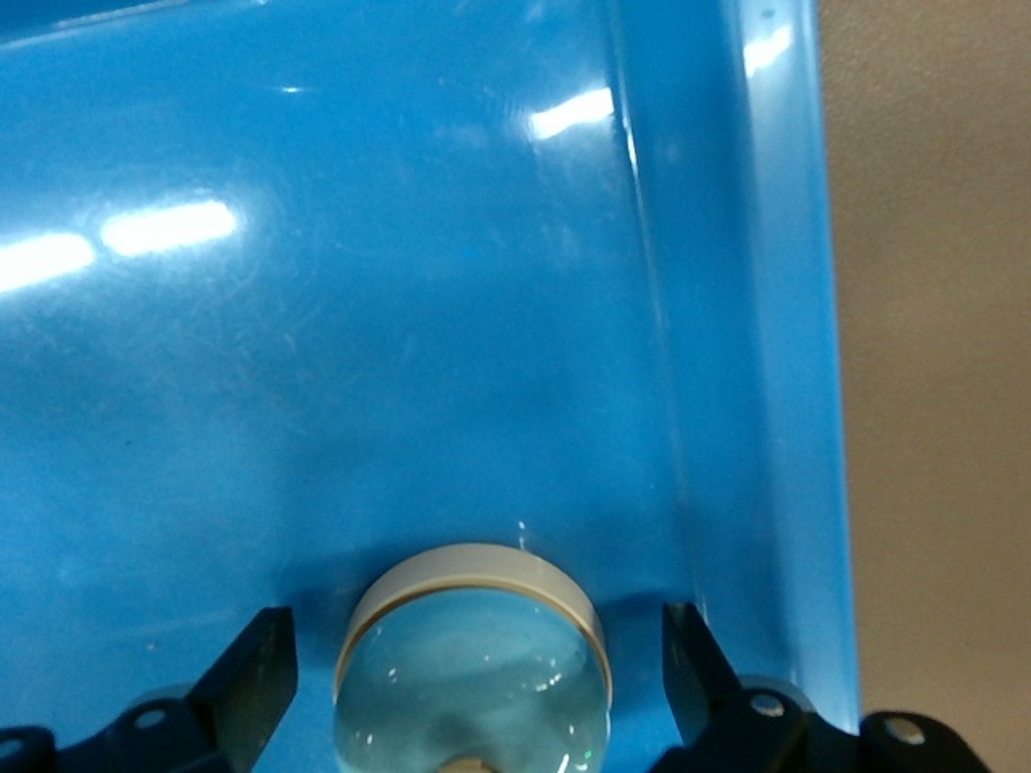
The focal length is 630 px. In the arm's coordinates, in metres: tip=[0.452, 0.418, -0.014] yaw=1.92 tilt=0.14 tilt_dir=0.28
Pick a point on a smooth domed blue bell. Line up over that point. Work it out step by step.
Smooth domed blue bell: pixel (472, 669)
Where the gripper would land: (478, 615)
Offset right in the picture ≈ 0.002 m
Offset up in the picture ≈ 0.014 m (measured in the arm's xy plane; from this camera angle, the point appears below the landing spot)
Picture right, in the arm's axes = (cos(yaw), sin(yaw)) = (cos(1.92), sin(1.92)) = (-0.342, 0.940)
Picture up, in the arm's axes = (-sin(yaw), cos(yaw)) = (-0.940, -0.342)
Move = offset right × picture right + offset up × picture up = 0.002 × (-0.342, 0.940) + 0.014 × (-0.940, -0.342) = (-0.014, -0.003) m
New position = tip + move = (0.452, 0.418) + (-0.014, -0.003) = (0.438, 0.415) m
Distance to move = √((-0.014)² + (-0.003)²) = 0.014 m
Lined up to begin with (within 0.02 m)? 0.014 < 0.02, so yes
